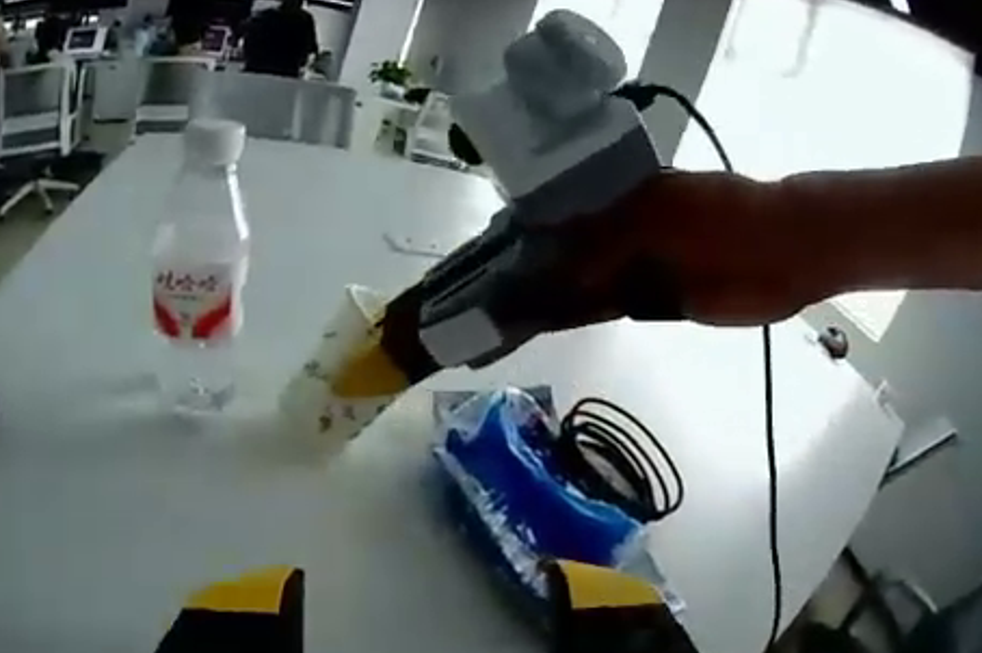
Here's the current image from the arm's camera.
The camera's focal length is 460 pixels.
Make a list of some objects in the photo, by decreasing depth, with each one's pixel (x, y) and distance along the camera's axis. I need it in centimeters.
1. green potted plant: [390, 78]; 316.5 cm
2. white office chair: [427, 141]; 312.7 cm
3. white office chair: [174, 89]; 187.4 cm
4. white office chair: [325, 115]; 102.0 cm
5. coiled black cable: [602, 448]; 34.2 cm
6. blue plastic package: [509, 496]; 25.3 cm
7. clear plastic water bottle: [200, 249]; 19.8 cm

